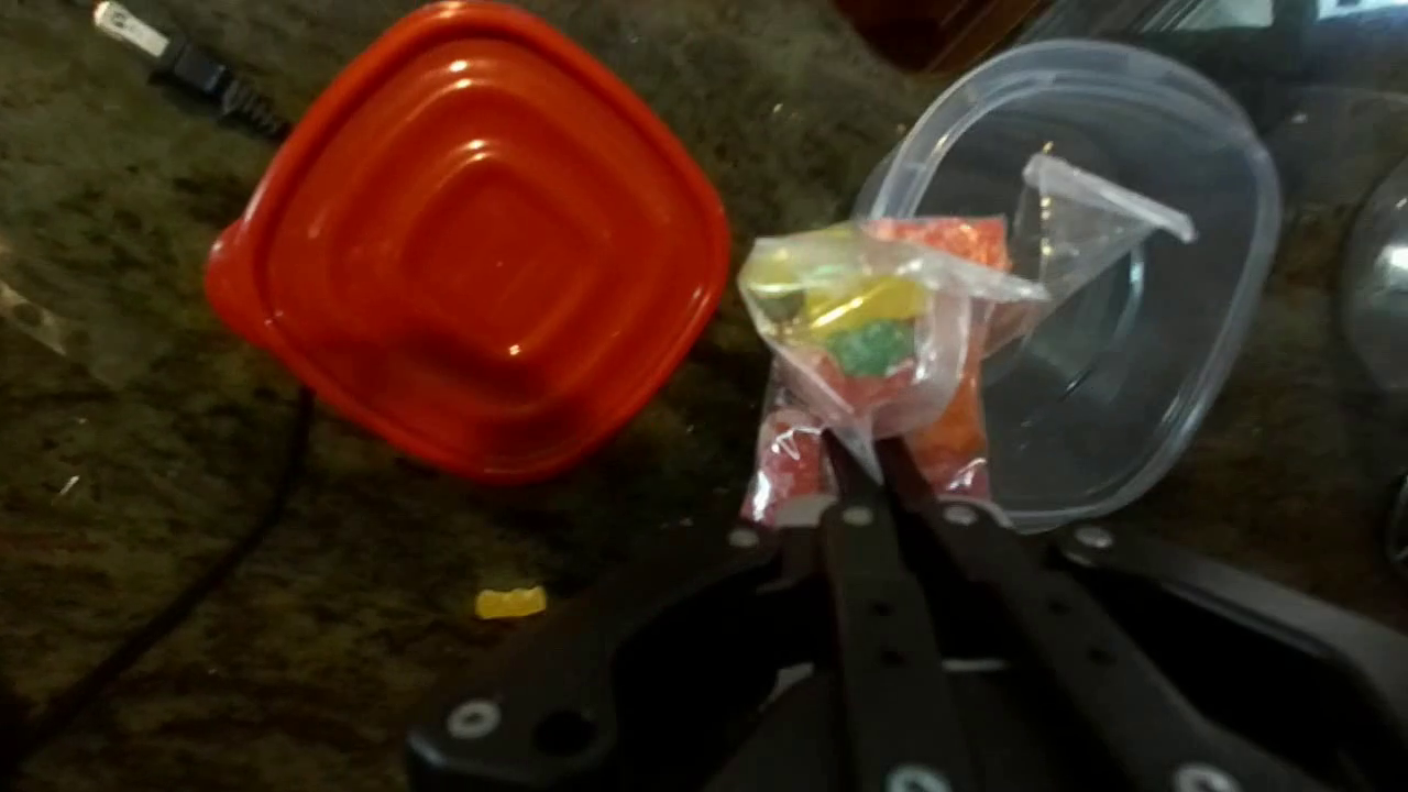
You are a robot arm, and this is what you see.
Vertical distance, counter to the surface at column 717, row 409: 0 centimetres.
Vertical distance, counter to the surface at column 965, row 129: 9 centimetres.
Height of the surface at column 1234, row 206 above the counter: 9 centimetres.
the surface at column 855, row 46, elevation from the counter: 0 centimetres.
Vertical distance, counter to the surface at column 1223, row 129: 9 centimetres.
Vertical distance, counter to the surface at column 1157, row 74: 9 centimetres.
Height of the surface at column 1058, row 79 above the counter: 9 centimetres.
